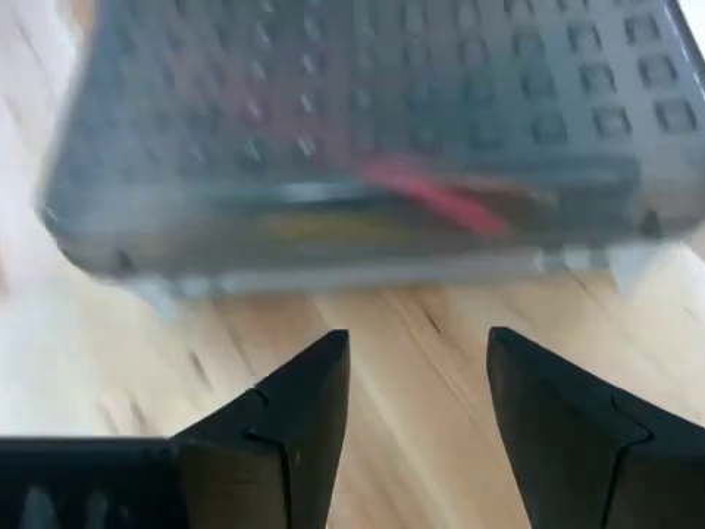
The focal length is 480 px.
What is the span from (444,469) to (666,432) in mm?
107

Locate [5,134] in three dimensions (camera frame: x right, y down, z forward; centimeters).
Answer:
(-18.5, -6.9, 26.2)

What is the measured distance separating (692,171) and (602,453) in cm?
9.1

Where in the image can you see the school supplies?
(428, 199)

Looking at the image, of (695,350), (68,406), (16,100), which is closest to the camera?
(695,350)

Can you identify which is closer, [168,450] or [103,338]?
[168,450]

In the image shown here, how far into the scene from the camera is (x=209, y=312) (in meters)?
0.193

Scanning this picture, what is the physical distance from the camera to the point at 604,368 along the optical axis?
0.160m

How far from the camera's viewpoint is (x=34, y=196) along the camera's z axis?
23.8 cm

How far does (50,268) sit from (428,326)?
167 mm

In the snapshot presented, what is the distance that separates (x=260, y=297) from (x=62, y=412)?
0.085 meters

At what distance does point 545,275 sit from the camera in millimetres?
178

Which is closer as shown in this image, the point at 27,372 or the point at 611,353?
the point at 611,353

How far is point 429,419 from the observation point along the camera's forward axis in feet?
0.532

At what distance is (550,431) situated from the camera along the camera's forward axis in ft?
0.240

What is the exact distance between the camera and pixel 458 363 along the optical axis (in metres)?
0.169

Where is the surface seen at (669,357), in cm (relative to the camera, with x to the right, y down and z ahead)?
(11.0, 3.2, 15.8)

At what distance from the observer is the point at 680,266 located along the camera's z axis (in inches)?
6.73
